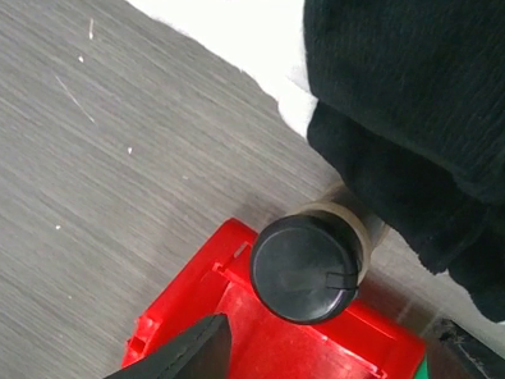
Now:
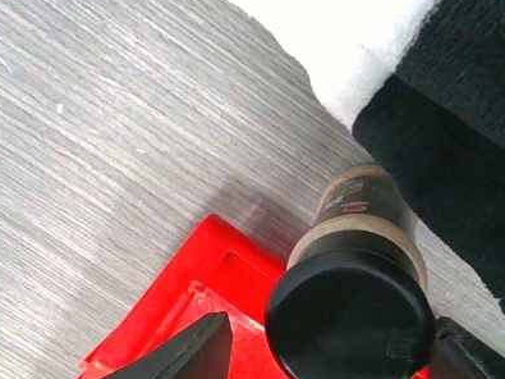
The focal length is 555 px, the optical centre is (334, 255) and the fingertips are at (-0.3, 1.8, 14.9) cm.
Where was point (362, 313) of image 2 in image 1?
[308, 257]
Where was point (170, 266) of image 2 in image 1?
[199, 253]
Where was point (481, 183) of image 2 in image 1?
[384, 166]
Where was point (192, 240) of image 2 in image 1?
[215, 236]
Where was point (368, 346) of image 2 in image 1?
[314, 280]
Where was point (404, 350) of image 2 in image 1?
[338, 281]
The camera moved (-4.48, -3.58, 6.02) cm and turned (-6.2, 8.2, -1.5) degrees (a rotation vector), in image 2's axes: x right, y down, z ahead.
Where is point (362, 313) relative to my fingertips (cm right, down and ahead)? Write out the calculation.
Match in image 1: (308, 257)
Lens distortion: small
Without the rotation = (308, 257) rotated by (6.2, -8.2, 1.5) degrees = (228, 194)
Disparity in x = 228 − 362 = -134 px
Pixels from centre = 228 − 334 = -106 px
Depth = (focal length × move right − pixels from centre × move ahead) ÷ disparity = (555 × (-4.48) − (-106) × 6.02) ÷ (-134) = (-2486.4 − (-638.12)) ÷ (-134) = -1848.28 ÷ (-134) = 13.8 cm
Right of the camera = (x − centre x) × depth ÷ focal length = (362 − 334) × 13.8 ÷ 555 = 0.7 cm
Down from the camera = (y − centre y) × depth ÷ focal length = (313 − 255) × 13.8 ÷ 555 = 1.4 cm
From the fingertips = (right, down, depth) − fingertips = (0.7, 1.4, 13.8) − (-0.3, 1.8, 14.9) = (1.0, -0.4, -1.1) cm
Between the fingers? maybe
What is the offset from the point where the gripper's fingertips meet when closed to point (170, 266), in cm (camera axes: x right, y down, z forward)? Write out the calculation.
Match in image 1: (199, 253)
Lens distortion: small
Without the rotation = (199, 253) rotated by (6.2, -8.2, 1.5) degrees = (111, 186)
Disparity in y = 186 − 266 = -80 px
Pixels from centre = 186 − 255 = -69 px
Depth = (focal length × move down − pixels from centre × move ahead) ÷ disparity = (555 × (-3.58) − (-69) × 6.02) ÷ (-80) = (-1986.9 − (-415.38)) ÷ (-80) = -1571.52 ÷ (-80) = 19.6 cm
Right of the camera = (x − centre x) × depth ÷ focal length = (170 − 334) × 19.6 ÷ 555 = -5.8 cm
Down from the camera = (y − centre y) × depth ÷ focal length = (266 − 255) × 19.6 ÷ 555 = 0.4 cm
From the fingertips = (right, down, depth) − fingertips = (-5.8, 0.4, 19.6) − (-0.3, 1.8, 14.9) = (-5.5, -1.4, 4.7) cm
Between the fingers? no
